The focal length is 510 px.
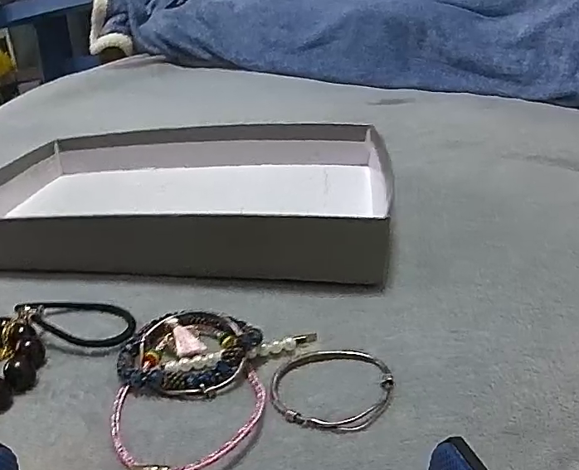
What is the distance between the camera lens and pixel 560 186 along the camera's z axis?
1.362 feet

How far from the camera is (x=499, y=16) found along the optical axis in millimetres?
954

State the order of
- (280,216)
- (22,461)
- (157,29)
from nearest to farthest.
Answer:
(22,461)
(280,216)
(157,29)

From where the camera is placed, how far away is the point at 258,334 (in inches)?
8.20

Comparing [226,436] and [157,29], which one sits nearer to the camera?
[226,436]

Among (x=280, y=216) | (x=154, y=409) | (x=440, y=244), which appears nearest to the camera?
(x=154, y=409)

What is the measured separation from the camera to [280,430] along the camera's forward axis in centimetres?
17.2

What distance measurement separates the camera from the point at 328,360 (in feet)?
0.682

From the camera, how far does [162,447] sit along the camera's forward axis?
0.163m

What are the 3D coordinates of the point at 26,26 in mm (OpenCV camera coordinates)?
(-1167, -1013, 2004)

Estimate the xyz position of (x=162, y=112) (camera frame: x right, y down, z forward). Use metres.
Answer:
(-0.177, -0.180, 0.706)

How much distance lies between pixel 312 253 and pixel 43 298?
148mm

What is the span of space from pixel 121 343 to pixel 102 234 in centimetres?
7.1

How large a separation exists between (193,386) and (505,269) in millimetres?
188

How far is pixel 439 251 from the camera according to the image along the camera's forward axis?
297mm

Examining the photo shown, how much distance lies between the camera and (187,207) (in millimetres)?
359

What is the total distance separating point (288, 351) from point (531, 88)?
2.856ft

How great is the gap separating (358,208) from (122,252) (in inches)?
6.33

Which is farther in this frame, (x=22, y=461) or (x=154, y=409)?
(x=154, y=409)

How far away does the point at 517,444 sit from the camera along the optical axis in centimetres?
16.0

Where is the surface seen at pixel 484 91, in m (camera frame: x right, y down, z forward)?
(0.378, -0.283, 0.911)

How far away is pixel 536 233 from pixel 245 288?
0.205 m

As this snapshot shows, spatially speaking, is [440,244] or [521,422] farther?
[440,244]
